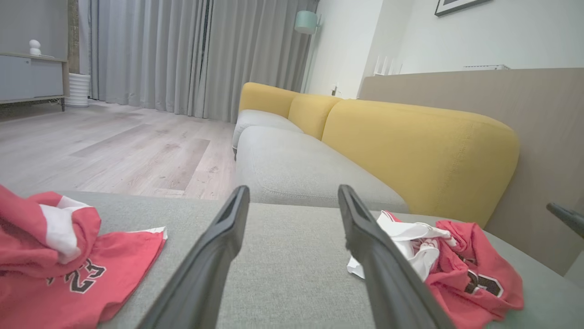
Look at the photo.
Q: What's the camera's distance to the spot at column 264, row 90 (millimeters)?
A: The spot at column 264, row 90 sits about 2707 millimeters away.
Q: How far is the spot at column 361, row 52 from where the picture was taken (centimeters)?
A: I'd say 192.3 centimeters.
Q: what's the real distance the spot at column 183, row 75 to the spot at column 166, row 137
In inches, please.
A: They're about 63.5 inches apart.
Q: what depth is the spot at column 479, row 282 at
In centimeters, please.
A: About 27.2 centimeters from the camera.
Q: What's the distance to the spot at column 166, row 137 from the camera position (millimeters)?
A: About 2044 millimeters from the camera.
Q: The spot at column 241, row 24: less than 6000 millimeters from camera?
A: Yep
